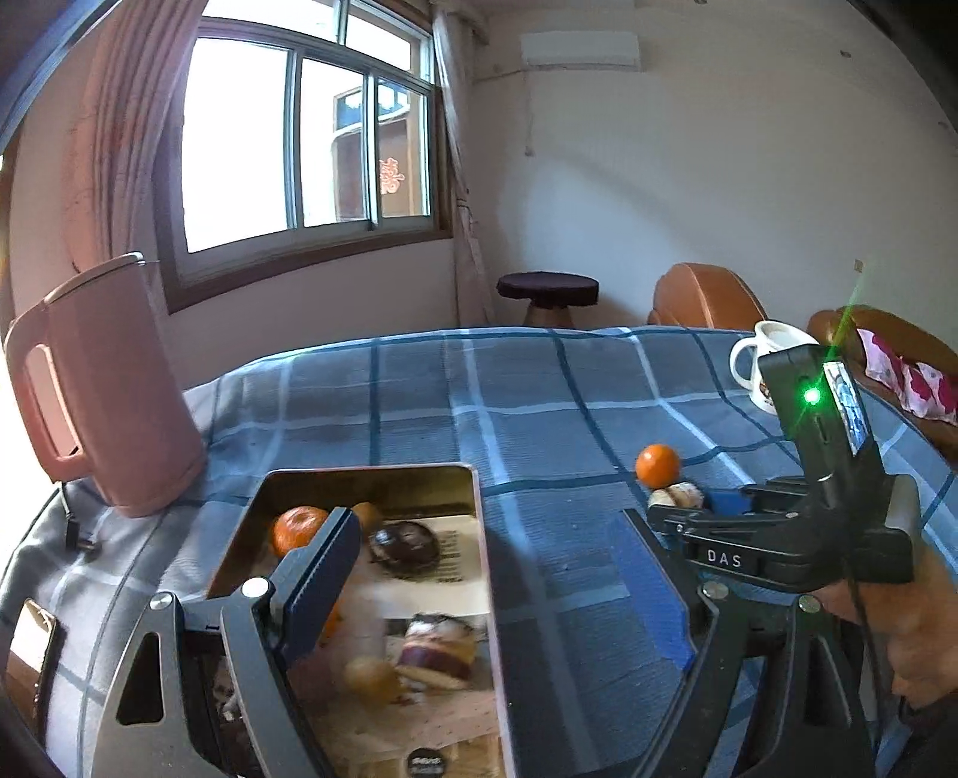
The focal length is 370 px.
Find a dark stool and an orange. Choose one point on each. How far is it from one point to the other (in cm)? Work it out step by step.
Dark stool: at (550, 292), depth ≈ 200.1 cm
Orange: at (657, 465), depth ≈ 26.0 cm
Difference in the image plane ≈ 76.7 cm
Depth difference = 200.1 - 26.0 = 174.1 cm
Total distance = √(difference in the image plane² + depth difference²) = √(76.7² + 174.1²) = 190.2 cm
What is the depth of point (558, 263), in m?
2.412
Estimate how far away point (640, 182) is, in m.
1.914
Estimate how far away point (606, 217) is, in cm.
212.9
